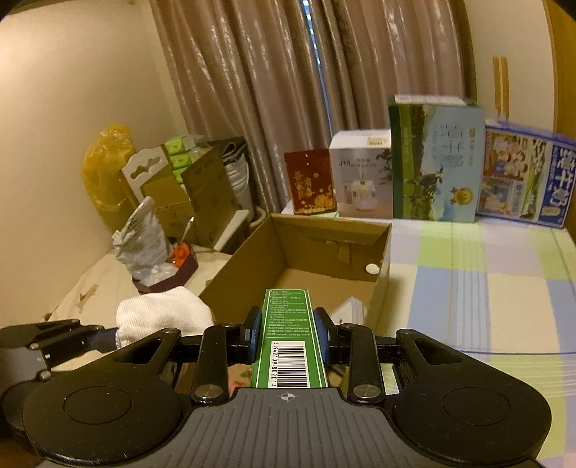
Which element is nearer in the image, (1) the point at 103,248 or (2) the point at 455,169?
(2) the point at 455,169

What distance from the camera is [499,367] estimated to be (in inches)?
10.83

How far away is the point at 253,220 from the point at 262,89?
84.4cm

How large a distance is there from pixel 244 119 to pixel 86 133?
38.78 inches

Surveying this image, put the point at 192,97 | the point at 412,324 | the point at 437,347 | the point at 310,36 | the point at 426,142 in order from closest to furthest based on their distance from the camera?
the point at 437,347 < the point at 412,324 < the point at 426,142 < the point at 310,36 < the point at 192,97

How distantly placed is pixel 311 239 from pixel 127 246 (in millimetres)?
887

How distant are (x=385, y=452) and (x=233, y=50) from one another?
1.72 metres

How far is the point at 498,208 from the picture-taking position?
0.50 meters

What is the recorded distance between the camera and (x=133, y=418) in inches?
1.65

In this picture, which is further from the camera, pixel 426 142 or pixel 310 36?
pixel 310 36

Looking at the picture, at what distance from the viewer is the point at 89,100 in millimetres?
1075

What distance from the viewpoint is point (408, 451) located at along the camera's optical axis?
3.6 centimetres

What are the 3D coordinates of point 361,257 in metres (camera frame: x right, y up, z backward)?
(0.124, -0.016, -0.443)

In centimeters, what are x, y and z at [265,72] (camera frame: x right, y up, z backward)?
(-12.5, 101.0, -130.1)

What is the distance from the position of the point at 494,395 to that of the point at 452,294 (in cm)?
43.4

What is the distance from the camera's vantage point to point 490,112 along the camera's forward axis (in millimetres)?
811

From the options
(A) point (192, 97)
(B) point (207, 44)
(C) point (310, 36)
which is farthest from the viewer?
(A) point (192, 97)

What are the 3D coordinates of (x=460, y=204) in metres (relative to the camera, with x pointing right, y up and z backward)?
(0.390, 0.099, -0.511)

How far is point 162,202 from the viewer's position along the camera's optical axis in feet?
3.70

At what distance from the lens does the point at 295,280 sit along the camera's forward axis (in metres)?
0.52

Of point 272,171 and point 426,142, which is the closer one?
point 426,142

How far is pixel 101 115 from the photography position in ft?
3.90

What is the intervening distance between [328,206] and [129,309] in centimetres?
56.0
